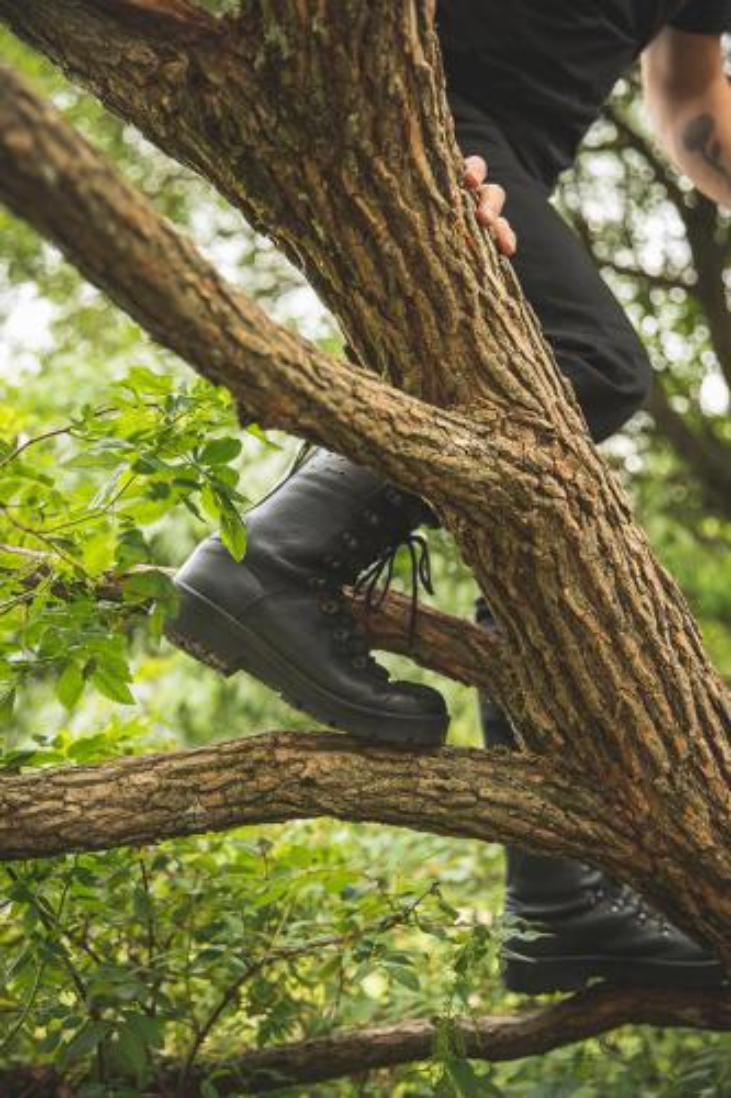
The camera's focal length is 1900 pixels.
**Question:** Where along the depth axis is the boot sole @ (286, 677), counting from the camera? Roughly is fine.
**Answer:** Around 1.9 m.

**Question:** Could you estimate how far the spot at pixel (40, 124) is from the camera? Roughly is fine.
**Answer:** Around 1.4 m.

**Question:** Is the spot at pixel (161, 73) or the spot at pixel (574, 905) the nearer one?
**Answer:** The spot at pixel (161, 73).

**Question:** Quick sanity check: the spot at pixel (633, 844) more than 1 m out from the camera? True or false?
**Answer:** True.

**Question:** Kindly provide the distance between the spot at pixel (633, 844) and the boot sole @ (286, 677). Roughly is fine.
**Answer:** Around 0.4 m.

